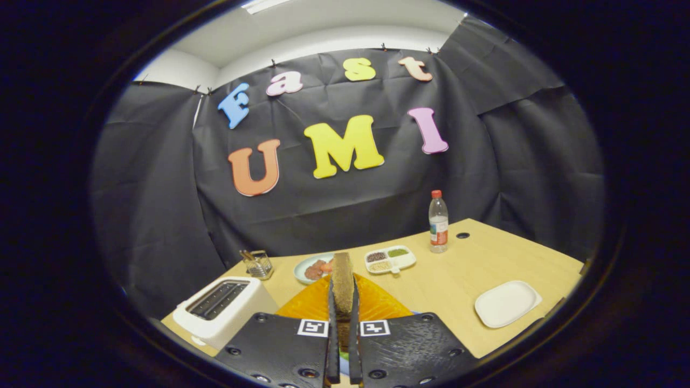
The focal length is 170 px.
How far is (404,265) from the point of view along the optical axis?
47.0cm

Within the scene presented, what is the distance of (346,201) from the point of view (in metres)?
0.828

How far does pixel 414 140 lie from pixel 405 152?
0.303 ft

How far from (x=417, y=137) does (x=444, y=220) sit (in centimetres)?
54.0

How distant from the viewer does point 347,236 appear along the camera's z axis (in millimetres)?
839

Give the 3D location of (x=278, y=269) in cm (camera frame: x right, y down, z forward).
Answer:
(-29.1, 33.9, 61.0)

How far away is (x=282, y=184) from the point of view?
826 millimetres

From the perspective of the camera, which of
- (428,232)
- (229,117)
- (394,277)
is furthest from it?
(229,117)

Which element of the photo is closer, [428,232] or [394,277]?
[394,277]

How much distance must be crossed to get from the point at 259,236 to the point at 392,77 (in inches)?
50.75

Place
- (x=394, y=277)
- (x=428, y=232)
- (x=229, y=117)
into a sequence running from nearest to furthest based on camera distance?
1. (x=394, y=277)
2. (x=428, y=232)
3. (x=229, y=117)

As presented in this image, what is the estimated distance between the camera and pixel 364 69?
76.7 cm

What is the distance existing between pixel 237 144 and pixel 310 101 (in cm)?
49.1

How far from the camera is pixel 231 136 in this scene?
77.9 cm

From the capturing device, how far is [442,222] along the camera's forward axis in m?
0.483

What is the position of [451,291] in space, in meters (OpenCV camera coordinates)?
(0.239, 0.256, 0.294)

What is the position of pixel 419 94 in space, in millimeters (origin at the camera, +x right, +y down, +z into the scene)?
(403, -685, 772)

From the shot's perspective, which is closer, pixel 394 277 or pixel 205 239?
pixel 394 277

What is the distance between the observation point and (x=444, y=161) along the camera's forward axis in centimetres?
81.2

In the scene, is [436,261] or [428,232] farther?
[428,232]

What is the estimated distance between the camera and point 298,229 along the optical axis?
83.2 centimetres

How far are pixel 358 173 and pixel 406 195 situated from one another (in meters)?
0.263

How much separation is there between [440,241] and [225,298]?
586 mm
